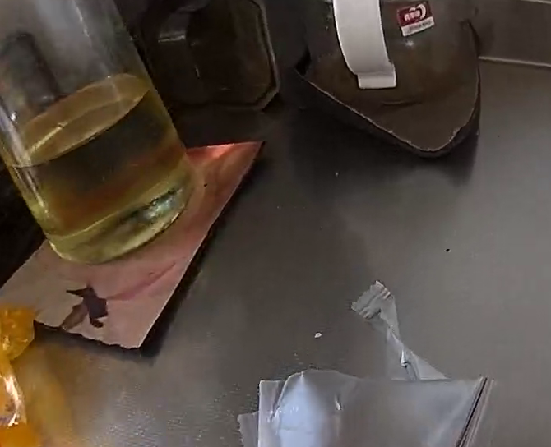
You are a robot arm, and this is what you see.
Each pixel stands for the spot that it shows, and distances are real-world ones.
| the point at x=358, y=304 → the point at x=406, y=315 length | 18 mm |
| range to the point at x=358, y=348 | 166 mm |
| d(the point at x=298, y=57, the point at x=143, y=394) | 199 mm |
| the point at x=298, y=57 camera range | 281 mm |
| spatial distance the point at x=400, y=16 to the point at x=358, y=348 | 153 mm |
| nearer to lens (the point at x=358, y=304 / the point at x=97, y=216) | the point at x=358, y=304 |
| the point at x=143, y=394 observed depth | 174 mm |
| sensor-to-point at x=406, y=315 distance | 172 mm |
